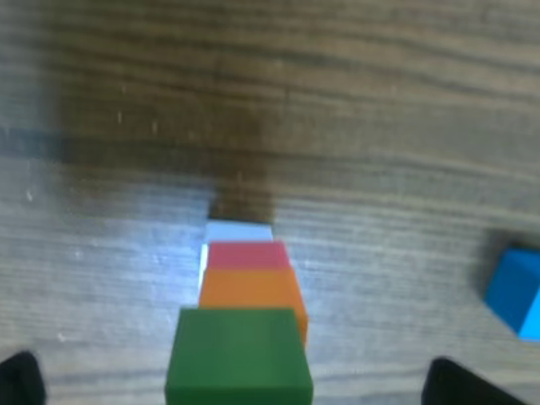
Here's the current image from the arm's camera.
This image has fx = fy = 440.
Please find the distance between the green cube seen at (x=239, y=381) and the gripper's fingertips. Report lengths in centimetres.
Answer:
Around 2.4 centimetres, I'd say.
